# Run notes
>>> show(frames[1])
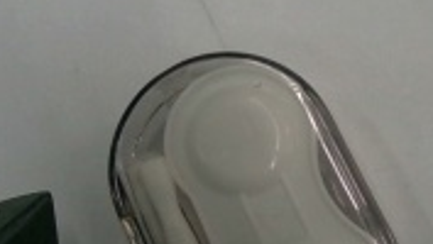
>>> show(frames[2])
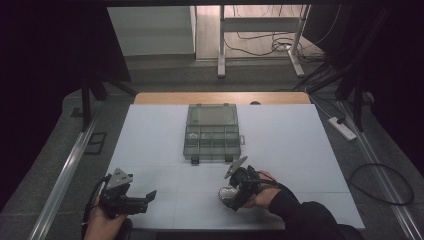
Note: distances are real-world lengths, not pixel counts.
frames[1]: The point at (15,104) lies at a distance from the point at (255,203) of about 0.063 meters.
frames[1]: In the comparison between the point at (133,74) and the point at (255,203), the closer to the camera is the point at (255,203).
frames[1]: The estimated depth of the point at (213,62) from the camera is 0.098 meters.
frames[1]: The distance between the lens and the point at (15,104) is 0.124 meters.
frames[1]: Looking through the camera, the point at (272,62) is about 0.116 meters away.
